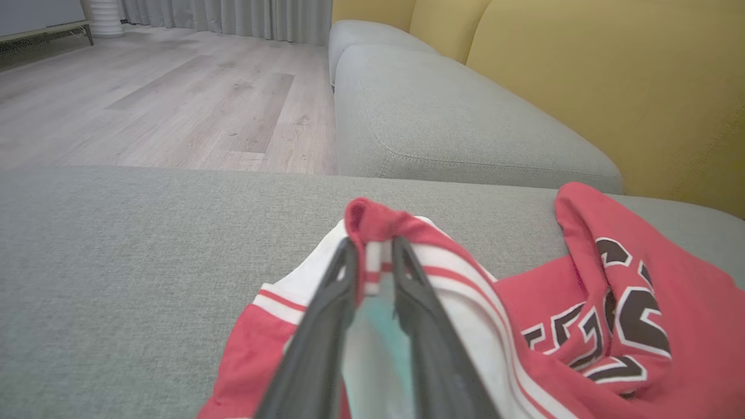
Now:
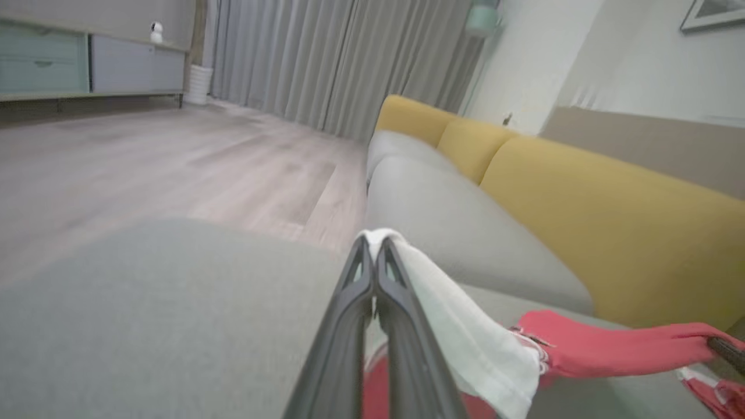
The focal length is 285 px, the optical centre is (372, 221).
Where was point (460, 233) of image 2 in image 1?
[451, 118]
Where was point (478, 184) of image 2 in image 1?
[464, 62]
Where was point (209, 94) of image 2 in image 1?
[125, 21]
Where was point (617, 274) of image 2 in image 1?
[652, 138]
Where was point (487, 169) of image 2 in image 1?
[472, 42]
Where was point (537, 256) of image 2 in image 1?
[551, 133]
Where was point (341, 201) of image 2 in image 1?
[306, 117]
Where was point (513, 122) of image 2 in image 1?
out of view
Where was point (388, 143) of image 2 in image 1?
[347, 33]
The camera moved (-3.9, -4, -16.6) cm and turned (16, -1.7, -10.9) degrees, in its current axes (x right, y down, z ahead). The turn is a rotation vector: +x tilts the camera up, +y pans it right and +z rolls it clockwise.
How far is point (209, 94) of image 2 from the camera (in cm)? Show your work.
Same point in image 1: (125, 21)
Lens distortion: too large to triangulate
Depth ~ 344.4 cm
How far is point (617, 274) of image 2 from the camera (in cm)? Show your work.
Same point in image 1: (652, 138)
Lens distortion: too large to triangulate
Depth ~ 71.1 cm
